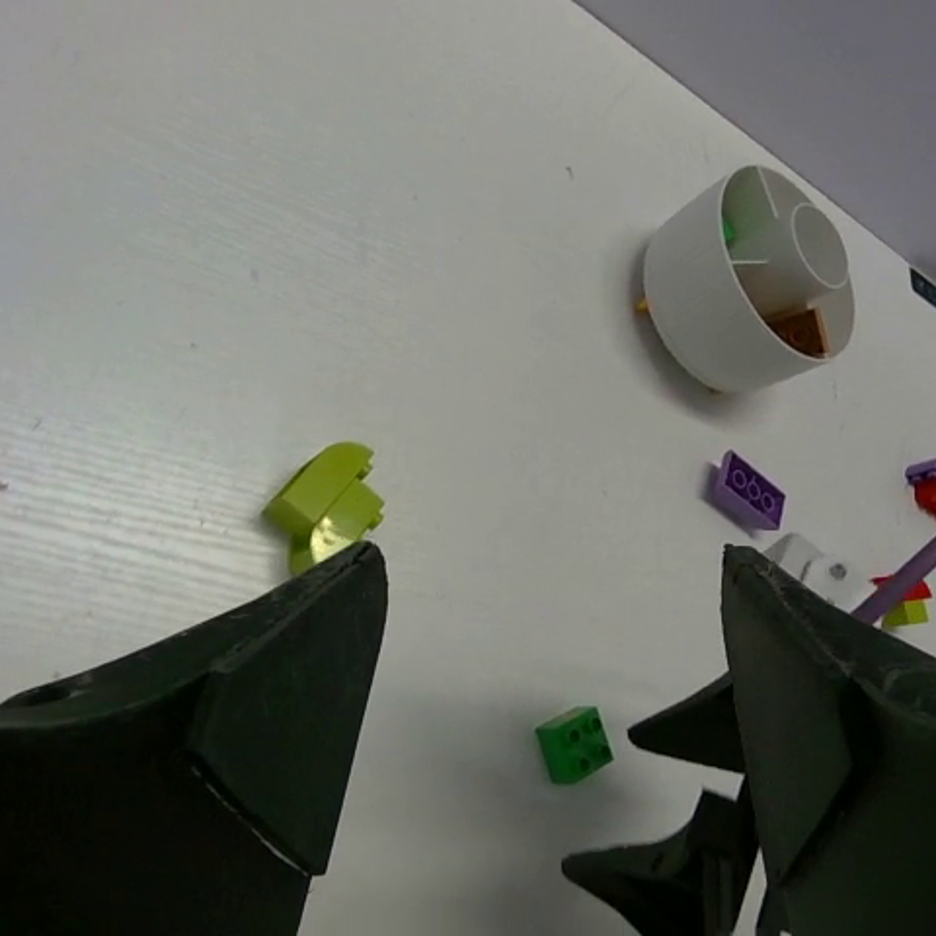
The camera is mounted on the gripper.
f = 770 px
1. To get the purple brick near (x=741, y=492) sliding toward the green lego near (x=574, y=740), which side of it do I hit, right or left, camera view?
Right.
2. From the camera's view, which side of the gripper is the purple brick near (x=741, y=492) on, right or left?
Right.
